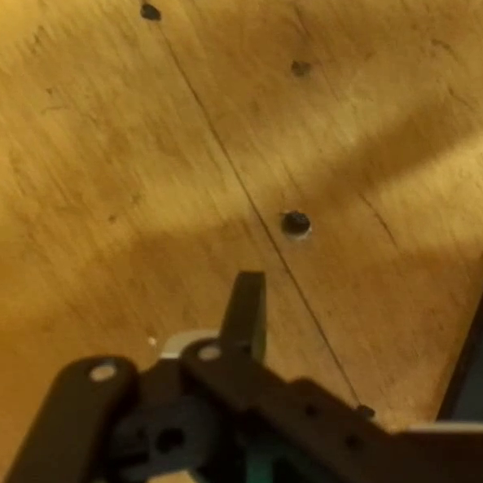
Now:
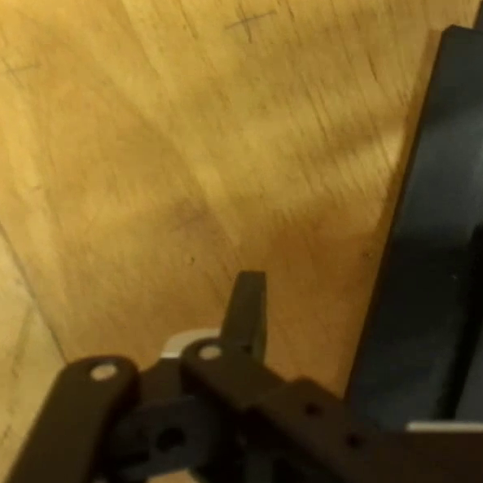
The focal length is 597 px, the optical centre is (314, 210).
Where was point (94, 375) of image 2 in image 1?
on the gripper
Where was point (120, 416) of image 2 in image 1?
on the gripper
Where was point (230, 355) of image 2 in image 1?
on the gripper
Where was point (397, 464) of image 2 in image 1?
on the gripper
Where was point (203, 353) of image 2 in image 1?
on the gripper
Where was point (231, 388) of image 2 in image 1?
on the gripper
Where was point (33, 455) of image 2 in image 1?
on the gripper
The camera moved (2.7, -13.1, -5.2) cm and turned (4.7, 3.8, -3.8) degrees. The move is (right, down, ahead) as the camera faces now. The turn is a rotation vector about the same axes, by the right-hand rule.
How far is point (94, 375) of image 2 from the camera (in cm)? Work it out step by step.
Match in image 1: it moves with the camera, so can't triangulate
Estimated depth: about 10.4 cm
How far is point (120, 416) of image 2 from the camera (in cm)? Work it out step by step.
Match in image 1: it moves with the camera, so can't triangulate
Estimated depth: about 10.0 cm
